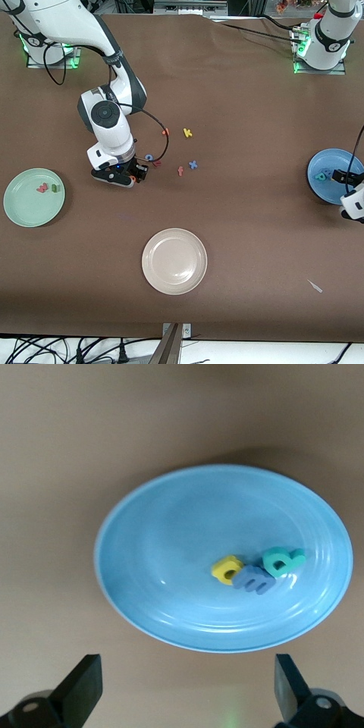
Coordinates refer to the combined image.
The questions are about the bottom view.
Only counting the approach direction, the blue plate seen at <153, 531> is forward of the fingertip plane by 6.6 cm.
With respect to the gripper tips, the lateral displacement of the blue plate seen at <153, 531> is 3.1 cm to the left.
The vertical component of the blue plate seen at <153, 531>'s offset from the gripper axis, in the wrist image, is 7.0 cm up.
